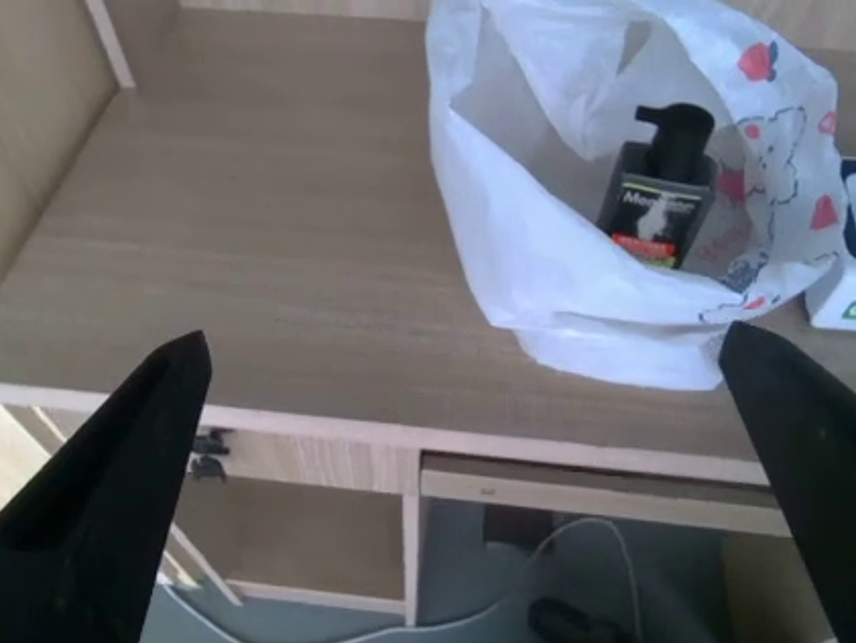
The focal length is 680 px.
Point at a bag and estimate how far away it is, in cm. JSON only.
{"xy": [566, 224], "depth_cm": 35.1}
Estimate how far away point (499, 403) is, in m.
0.44
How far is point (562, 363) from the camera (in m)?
0.43
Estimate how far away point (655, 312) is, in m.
0.37
